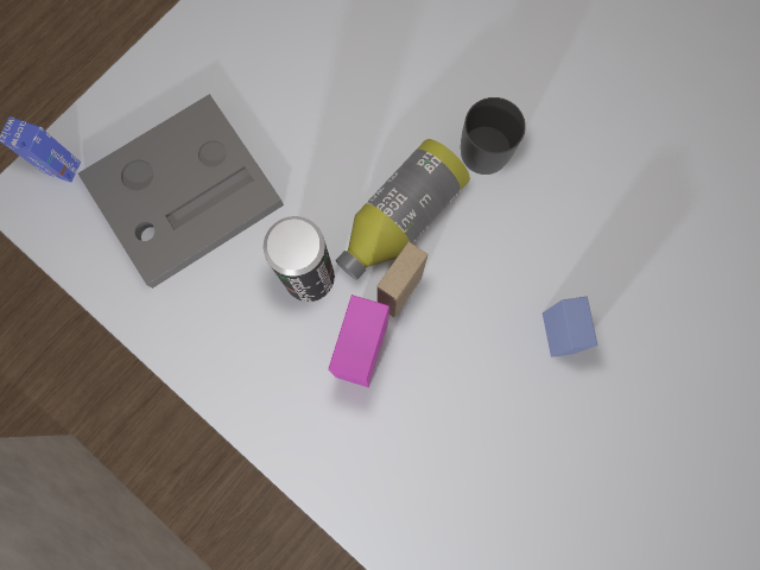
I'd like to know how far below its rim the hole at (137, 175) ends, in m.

0.005

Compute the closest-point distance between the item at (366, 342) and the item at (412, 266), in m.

0.008

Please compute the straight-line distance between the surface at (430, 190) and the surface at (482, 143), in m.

0.109

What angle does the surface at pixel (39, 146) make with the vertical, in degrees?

1

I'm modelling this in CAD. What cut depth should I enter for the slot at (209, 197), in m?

0.006

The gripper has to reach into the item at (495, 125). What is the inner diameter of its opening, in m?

0.058

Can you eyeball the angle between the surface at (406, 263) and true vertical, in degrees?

90

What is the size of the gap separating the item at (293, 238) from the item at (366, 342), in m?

0.035

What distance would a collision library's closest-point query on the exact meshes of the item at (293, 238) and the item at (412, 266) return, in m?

0.051

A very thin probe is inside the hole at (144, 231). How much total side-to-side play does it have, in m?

0.021

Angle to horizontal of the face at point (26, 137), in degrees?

1

